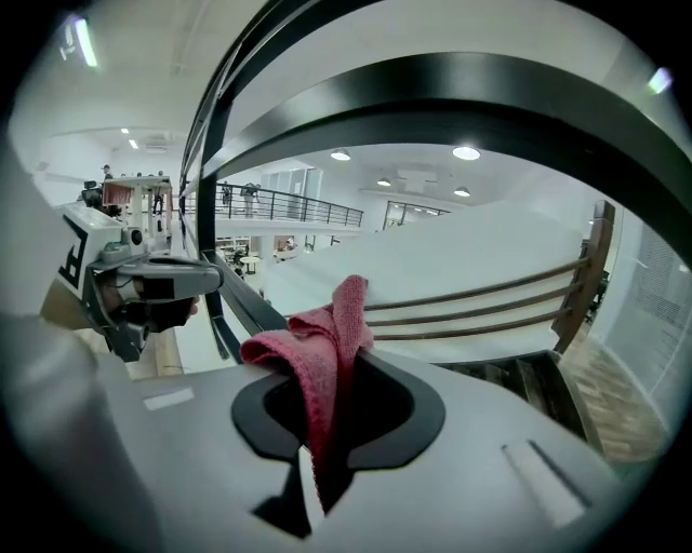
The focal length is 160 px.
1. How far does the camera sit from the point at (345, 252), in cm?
Approximately 162.7 cm.
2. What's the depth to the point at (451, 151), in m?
Roughly 3.057 m from the viewpoint.
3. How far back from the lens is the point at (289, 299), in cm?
233.0 cm.
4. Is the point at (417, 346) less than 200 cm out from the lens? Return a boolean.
True
